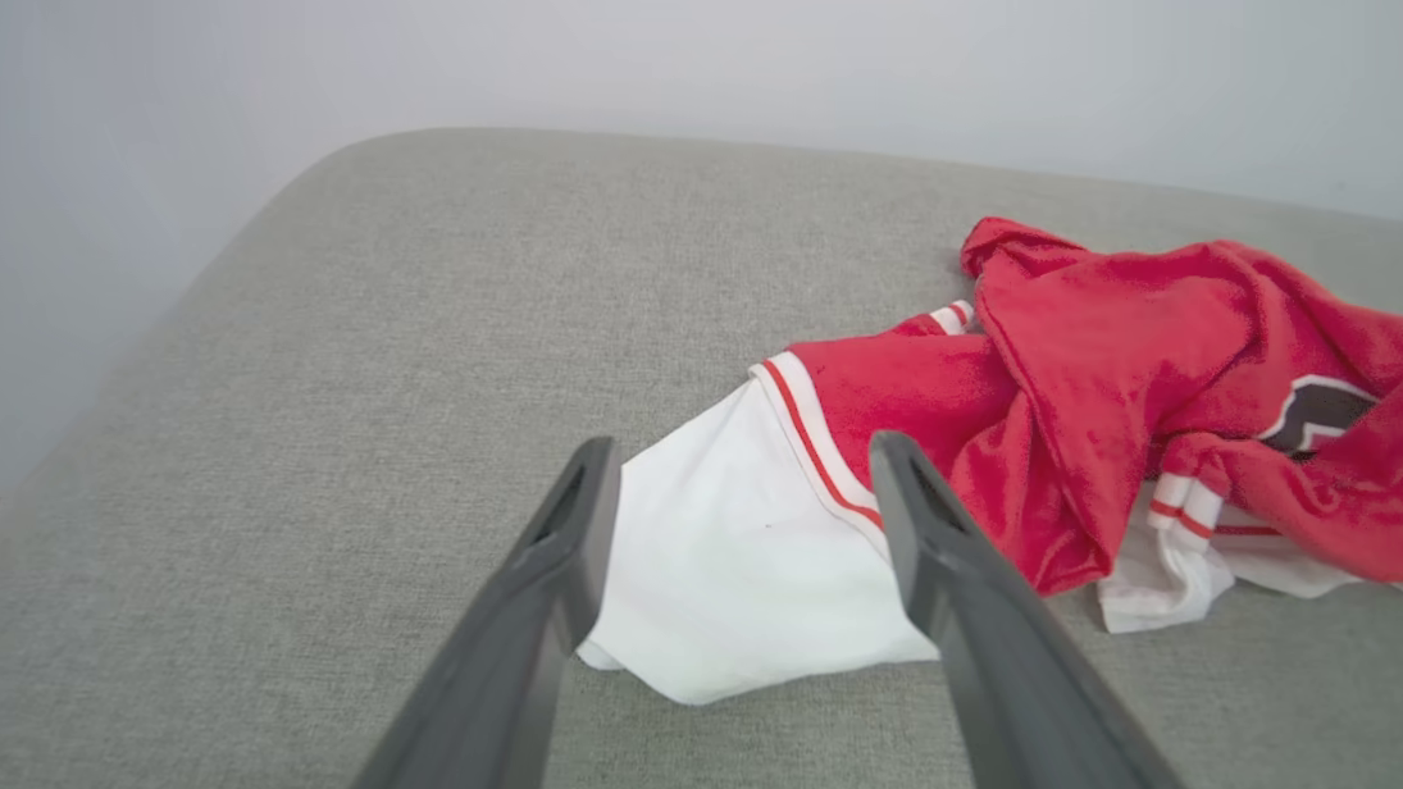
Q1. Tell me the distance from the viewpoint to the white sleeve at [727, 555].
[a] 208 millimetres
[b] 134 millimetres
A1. [a] 208 millimetres

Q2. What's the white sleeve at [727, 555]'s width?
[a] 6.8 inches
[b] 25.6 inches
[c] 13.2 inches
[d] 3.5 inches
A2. [d] 3.5 inches

